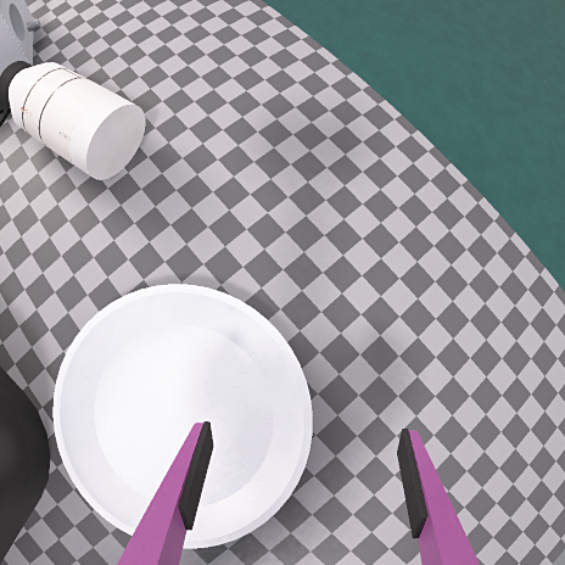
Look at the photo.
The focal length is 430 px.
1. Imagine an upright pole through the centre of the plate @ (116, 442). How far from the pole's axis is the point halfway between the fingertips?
approx. 2.2in
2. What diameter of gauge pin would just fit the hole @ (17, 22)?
approx. 1.3in
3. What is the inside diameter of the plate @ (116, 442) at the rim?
approx. 4.9in
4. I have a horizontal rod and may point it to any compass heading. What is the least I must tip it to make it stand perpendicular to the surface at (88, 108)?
approx. 89°
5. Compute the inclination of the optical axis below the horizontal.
approx. 76°
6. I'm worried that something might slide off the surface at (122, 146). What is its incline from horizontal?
approx. 90°
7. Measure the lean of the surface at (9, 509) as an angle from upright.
approx. 0°
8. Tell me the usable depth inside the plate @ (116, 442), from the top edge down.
approx. 0.5in
